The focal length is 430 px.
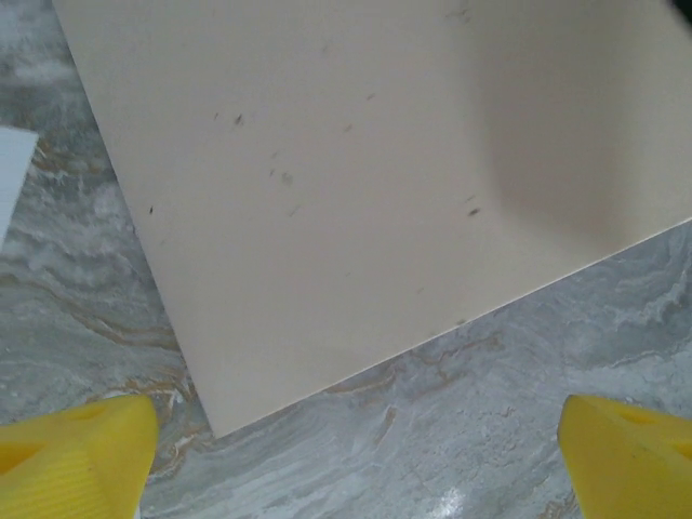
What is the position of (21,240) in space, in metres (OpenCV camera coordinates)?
(-0.182, -0.011, 0.231)

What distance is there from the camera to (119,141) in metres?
0.26

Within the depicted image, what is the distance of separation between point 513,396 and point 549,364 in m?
0.04

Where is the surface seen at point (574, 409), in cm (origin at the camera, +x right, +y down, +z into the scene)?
(4.6, 3.1, 8.7)

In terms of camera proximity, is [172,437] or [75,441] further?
[172,437]

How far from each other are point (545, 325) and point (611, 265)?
0.343 feet

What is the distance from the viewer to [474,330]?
0.992ft

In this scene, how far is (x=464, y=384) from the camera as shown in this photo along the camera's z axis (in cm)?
28.5

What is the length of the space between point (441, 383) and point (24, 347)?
0.782 ft

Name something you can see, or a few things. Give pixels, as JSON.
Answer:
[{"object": "folder", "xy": [357, 184]}]

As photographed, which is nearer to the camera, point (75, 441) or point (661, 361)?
point (75, 441)

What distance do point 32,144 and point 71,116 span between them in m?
0.03

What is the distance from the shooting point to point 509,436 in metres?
0.28

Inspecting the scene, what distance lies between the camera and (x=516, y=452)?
0.28 metres

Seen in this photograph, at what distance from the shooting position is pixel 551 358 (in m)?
0.32

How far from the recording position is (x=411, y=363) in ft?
0.91

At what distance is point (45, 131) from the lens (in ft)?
0.84
